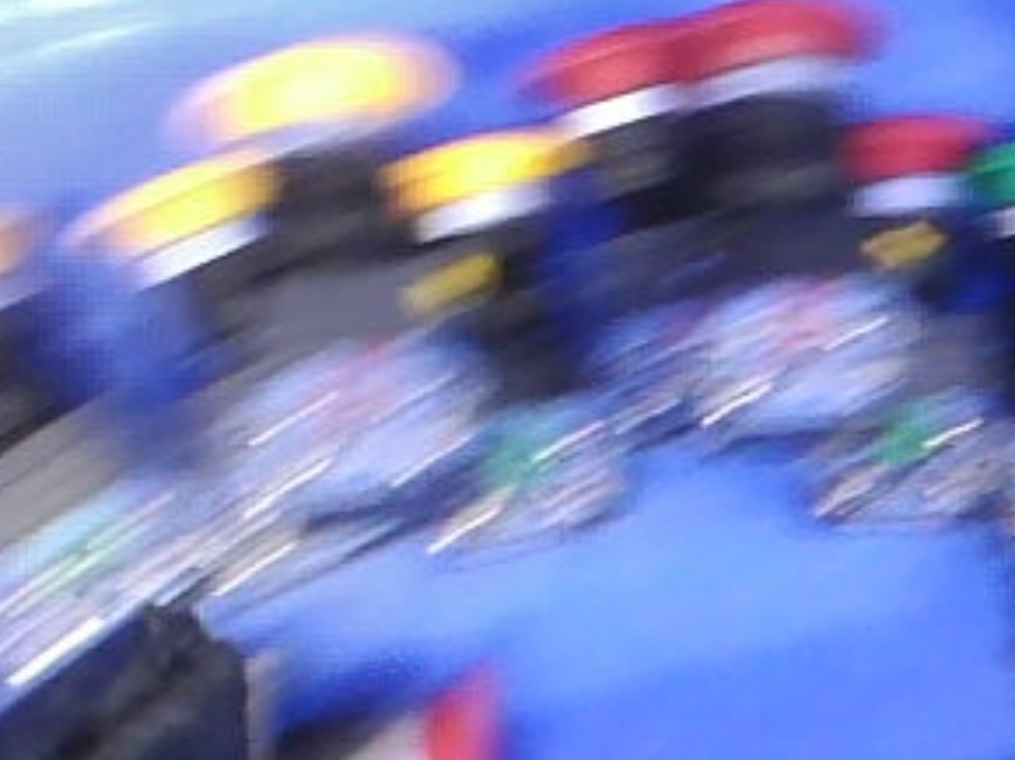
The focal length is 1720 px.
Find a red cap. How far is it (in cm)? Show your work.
Location: (768, 26)
Opposite edges: (685, 43), (872, 19)
Size in pixels = √((872 − 685)² + (43 − 19)²) = 189 px
Physical size ≈ 3.3 cm
Distance = focal length × physical size ÷ size in pixels = 1720 × 3.3 ÷ 189 = 30.0 cm
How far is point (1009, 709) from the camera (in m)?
0.334
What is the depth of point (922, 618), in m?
0.336
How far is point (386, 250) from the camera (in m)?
0.288
